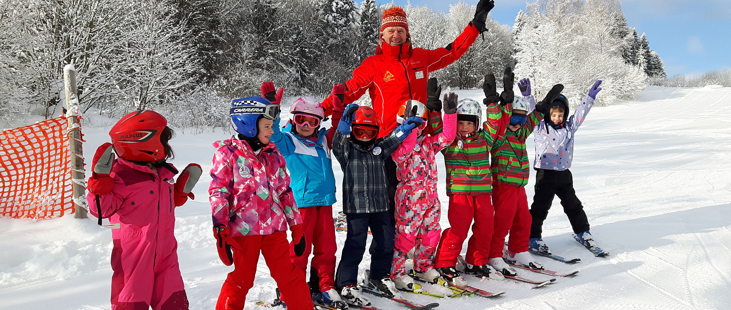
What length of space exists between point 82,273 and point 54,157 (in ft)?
7.53

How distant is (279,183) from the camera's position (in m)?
2.81

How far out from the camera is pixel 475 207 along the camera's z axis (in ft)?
13.0

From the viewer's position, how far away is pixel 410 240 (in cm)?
364

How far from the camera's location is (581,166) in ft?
33.6

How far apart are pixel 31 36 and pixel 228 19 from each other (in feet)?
48.9

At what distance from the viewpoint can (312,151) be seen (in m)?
3.25

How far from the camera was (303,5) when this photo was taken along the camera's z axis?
33.7 meters

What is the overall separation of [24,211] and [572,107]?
28774mm

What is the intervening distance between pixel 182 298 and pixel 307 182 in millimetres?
1134

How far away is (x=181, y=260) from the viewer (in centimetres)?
419

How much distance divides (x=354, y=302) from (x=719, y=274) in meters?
3.41

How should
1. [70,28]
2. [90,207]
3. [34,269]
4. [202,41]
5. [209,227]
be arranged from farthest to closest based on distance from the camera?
[202,41]
[70,28]
[209,227]
[34,269]
[90,207]

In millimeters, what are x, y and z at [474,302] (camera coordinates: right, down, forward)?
(886, 1193, 3428)

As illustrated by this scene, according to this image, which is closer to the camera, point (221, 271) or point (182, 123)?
point (221, 271)

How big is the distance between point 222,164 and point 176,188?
1.18 ft

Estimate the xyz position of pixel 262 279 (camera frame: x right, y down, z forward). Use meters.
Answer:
(-0.91, 1.10, 3.74)

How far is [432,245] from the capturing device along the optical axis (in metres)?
3.78

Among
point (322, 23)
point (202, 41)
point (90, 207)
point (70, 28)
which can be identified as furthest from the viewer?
point (322, 23)

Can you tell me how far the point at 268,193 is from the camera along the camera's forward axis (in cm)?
272

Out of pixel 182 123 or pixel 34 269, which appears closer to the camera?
pixel 34 269

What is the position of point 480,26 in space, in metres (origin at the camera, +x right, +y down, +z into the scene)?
(1.19, -1.33, 4.39)

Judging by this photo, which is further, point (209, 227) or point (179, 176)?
point (209, 227)
